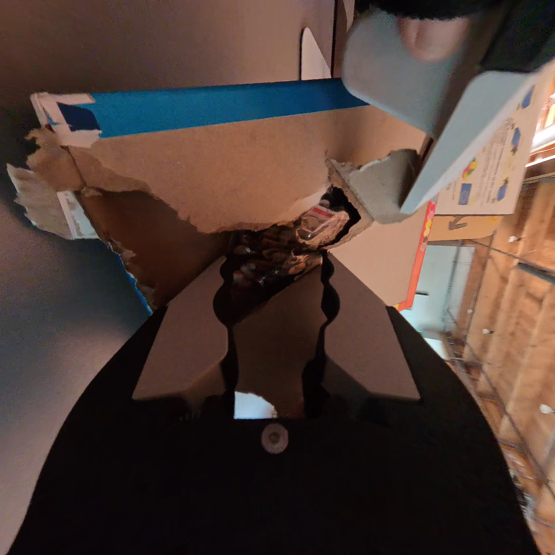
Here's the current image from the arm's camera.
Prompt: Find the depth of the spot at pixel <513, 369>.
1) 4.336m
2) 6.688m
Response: 1) 4.336m

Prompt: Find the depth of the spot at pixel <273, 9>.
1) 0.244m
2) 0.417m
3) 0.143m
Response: 1) 0.244m

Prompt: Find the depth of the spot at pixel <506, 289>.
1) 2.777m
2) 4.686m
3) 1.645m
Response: 2) 4.686m

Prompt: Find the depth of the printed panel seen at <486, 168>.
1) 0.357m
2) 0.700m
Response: 1) 0.357m

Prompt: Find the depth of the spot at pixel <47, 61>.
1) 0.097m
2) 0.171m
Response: 1) 0.097m

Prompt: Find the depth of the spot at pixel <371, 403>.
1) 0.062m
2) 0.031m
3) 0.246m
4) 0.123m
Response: 1) 0.062m

